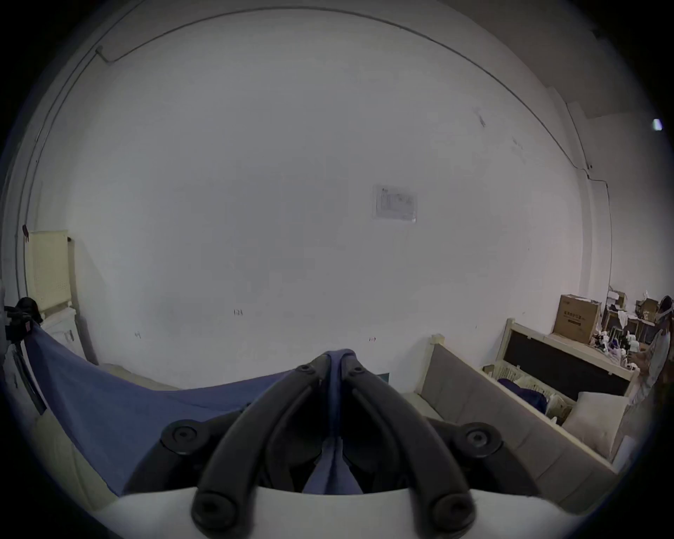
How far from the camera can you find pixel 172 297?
27.04 inches

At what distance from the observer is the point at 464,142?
89.5 centimetres

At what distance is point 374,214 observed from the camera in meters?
0.83

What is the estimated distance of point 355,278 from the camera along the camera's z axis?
0.85 meters

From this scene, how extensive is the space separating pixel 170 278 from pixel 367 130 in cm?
111.4

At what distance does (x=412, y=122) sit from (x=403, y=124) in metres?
0.07

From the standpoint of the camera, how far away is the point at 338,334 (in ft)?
2.82

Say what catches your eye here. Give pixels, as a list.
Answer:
- pale pillow (595, 418)
- cardboard box (575, 320)

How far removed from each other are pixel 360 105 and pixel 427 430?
3.663ft

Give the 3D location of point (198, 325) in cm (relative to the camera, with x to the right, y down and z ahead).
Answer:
(-61.7, 24.7, 72.5)

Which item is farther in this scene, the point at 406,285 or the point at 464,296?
the point at 464,296

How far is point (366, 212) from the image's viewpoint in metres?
0.82

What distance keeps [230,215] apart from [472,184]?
1275 millimetres

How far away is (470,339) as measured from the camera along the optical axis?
1053 millimetres

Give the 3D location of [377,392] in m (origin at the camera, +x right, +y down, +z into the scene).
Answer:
(0.016, 0.049, 0.069)

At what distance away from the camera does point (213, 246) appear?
710 millimetres

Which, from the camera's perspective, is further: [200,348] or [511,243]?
[511,243]

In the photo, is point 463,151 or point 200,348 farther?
point 463,151
